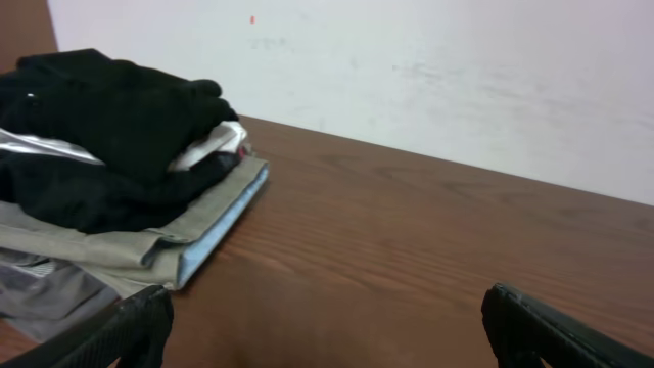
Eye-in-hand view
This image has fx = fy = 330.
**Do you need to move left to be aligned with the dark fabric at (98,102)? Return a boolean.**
true

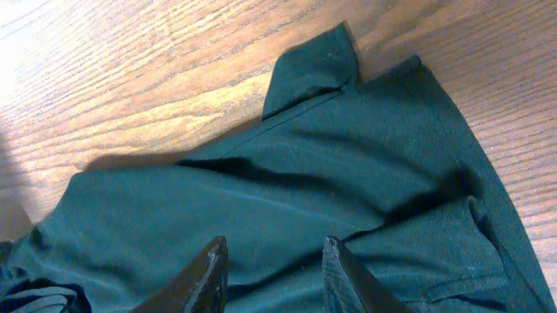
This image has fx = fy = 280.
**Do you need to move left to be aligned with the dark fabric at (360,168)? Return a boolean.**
false

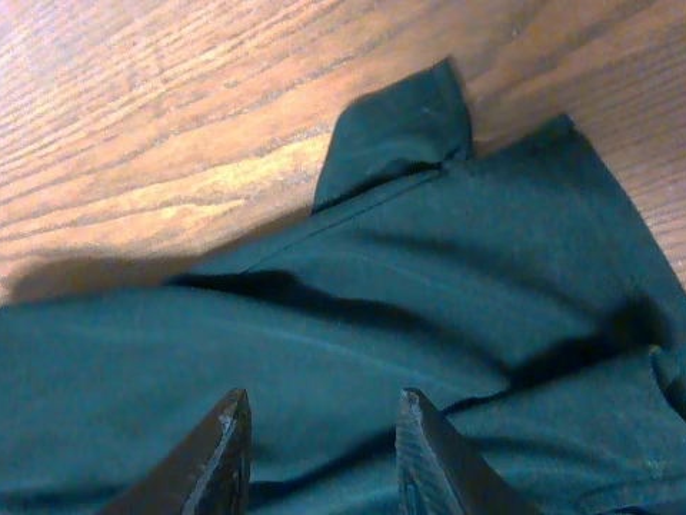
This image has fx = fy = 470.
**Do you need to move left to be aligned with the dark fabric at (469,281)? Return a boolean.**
false

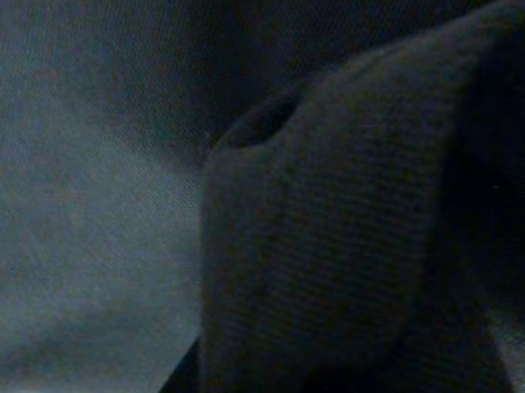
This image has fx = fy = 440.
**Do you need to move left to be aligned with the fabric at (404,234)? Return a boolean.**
false

